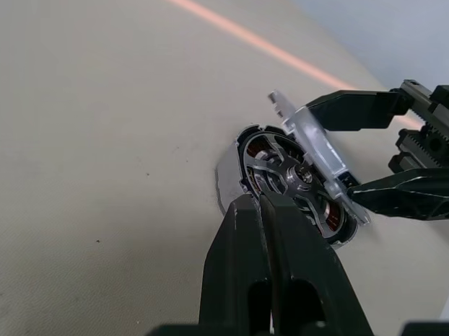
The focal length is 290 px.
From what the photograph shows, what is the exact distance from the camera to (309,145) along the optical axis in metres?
0.157

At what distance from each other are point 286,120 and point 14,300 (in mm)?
145

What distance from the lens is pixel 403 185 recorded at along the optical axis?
0.472 ft

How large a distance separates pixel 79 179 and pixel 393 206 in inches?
6.45

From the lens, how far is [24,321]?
0.323 feet

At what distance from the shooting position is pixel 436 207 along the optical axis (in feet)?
0.501

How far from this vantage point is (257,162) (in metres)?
0.163

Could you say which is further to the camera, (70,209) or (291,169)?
(291,169)

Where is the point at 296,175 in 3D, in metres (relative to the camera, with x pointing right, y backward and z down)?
(0.042, -0.168, 0.005)

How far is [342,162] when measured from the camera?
156 mm

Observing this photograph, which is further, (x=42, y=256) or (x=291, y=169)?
(x=291, y=169)

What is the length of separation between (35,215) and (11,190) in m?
0.015

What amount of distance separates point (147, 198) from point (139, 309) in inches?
2.12

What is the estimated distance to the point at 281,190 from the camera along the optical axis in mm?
161

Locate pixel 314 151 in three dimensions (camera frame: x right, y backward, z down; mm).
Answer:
(49, -157, -9)

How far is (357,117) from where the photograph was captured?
0.205m

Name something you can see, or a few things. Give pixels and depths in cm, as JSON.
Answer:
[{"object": "spoked rotor", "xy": [326, 211], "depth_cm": 16.7}, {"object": "lid", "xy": [317, 145], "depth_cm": 15.7}]
